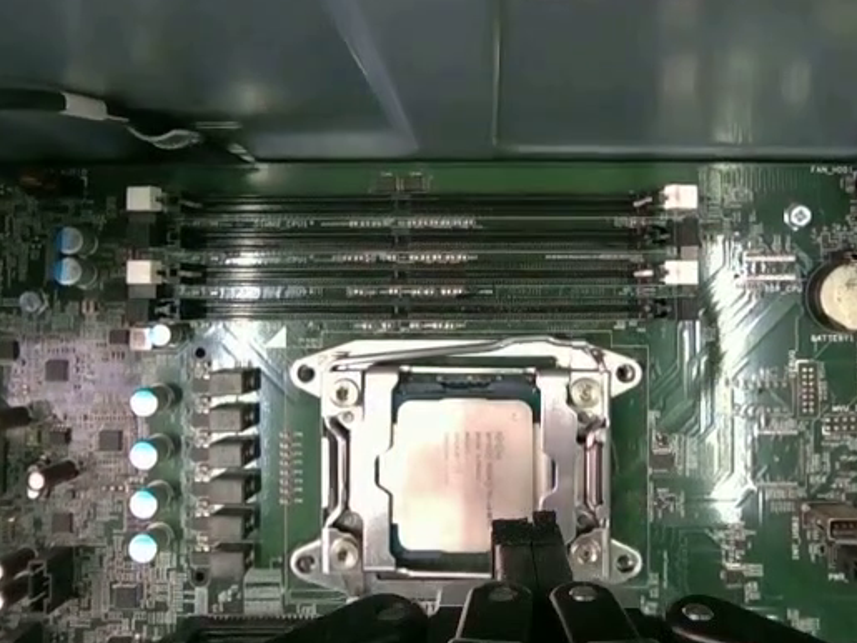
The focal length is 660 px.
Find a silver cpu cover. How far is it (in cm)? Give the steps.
Location: (423, 468)
Opposite edges: (323, 467), (608, 467)
Size in the image = 608 − 323 = 285 px
Real size ≈ 8.2 cm
Distance from the camera = focal length × real size ÷ size in the image = 660 × 8.2 ÷ 285 = 19.0 cm
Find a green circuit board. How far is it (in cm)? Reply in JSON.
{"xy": [764, 413], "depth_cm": 19.6}
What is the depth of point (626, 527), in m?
0.194
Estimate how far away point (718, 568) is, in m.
0.195
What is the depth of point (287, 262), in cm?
19.4
